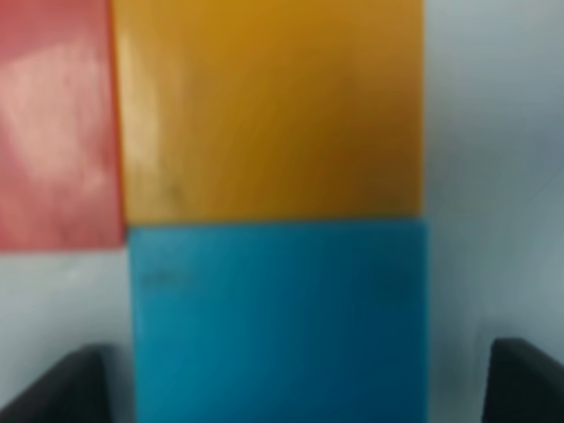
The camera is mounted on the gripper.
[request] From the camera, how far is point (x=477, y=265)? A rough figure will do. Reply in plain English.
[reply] Somewhere near 0.13 metres.
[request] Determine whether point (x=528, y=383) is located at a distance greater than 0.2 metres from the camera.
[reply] no
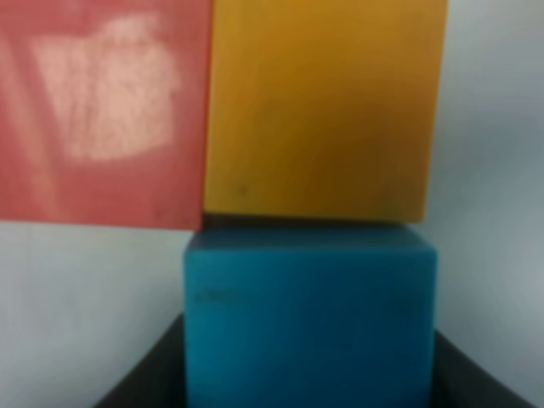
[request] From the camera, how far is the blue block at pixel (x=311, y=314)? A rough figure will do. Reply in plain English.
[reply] Somewhere near 0.09 metres.
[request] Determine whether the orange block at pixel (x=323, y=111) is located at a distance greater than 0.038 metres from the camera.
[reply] yes
